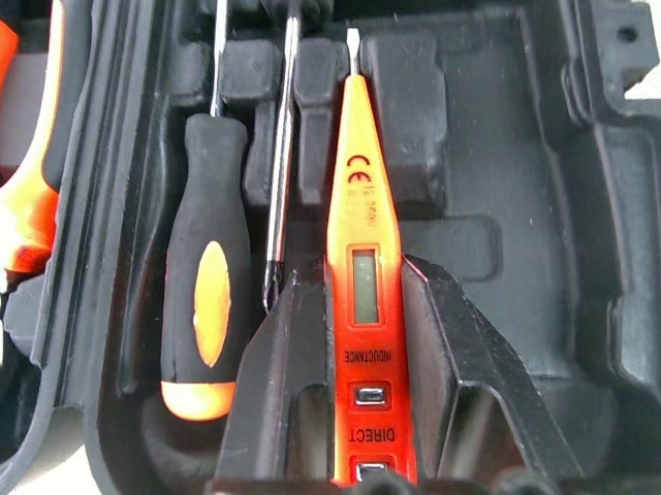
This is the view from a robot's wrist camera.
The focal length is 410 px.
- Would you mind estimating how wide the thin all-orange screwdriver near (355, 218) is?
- 1.7 centimetres.
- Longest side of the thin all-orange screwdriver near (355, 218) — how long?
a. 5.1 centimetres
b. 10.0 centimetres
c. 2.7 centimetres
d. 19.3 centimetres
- b.
